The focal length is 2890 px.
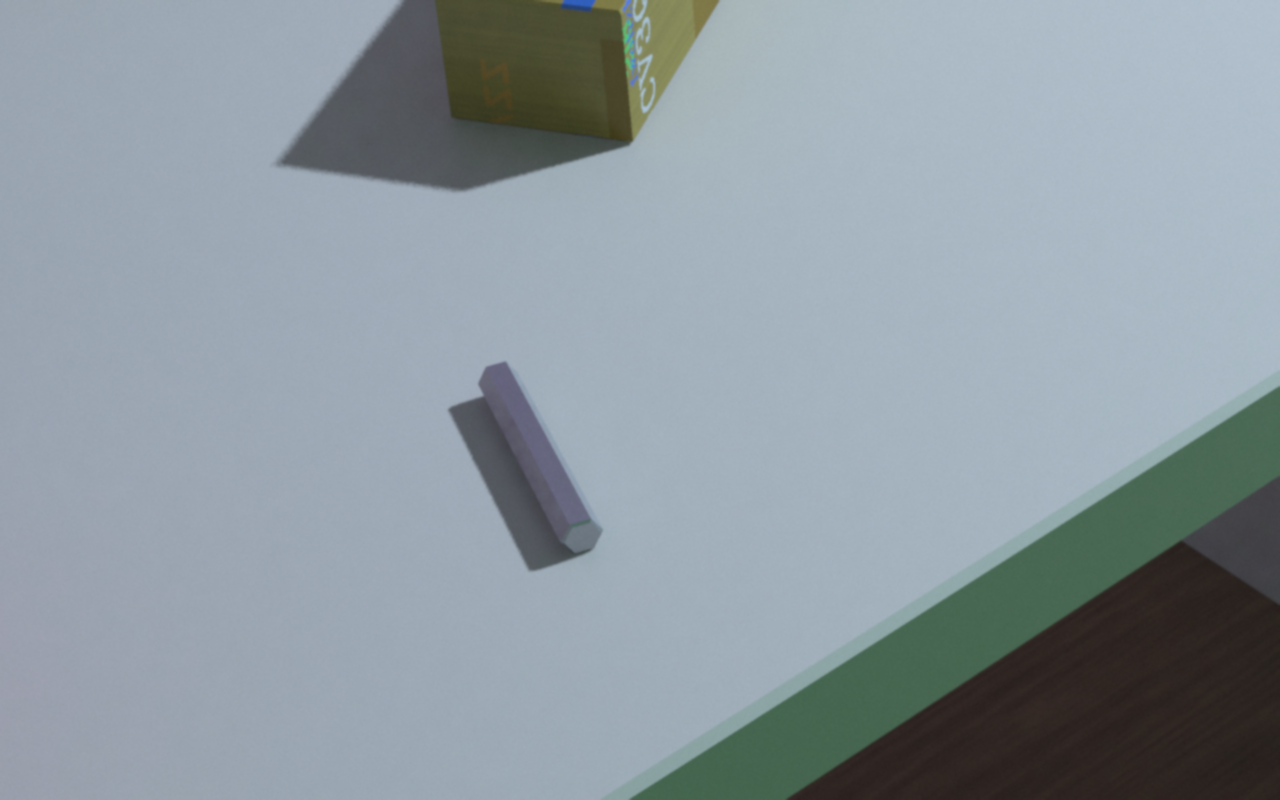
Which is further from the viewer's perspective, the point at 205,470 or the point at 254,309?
the point at 254,309

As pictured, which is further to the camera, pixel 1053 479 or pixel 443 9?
pixel 443 9

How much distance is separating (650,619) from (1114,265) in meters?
0.15

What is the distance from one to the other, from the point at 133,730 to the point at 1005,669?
104.4 cm

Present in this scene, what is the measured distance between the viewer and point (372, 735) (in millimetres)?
540

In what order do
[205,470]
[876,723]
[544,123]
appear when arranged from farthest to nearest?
[544,123] > [205,470] > [876,723]

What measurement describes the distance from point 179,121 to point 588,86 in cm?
10.6

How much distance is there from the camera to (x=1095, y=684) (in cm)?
153.1

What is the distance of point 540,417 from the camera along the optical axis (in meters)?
0.60

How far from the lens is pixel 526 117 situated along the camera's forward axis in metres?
0.69

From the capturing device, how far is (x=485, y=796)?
526mm

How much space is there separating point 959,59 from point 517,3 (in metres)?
0.11

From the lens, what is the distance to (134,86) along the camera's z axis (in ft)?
2.38

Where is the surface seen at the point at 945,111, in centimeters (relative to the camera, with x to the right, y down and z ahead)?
(7.3, -6.9, 68.9)

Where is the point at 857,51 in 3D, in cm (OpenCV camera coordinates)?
(5.4, -8.6, 71.3)

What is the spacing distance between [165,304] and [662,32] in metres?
0.14

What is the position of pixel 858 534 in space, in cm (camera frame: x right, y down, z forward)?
(4.3, 2.7, 57.4)

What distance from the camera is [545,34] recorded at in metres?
0.68

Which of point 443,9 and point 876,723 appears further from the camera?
point 443,9

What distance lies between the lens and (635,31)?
67.7 cm

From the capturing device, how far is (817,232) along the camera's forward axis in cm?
65.5

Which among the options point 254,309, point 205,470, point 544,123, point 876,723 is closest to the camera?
point 876,723

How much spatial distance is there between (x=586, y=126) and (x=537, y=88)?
0.58 inches
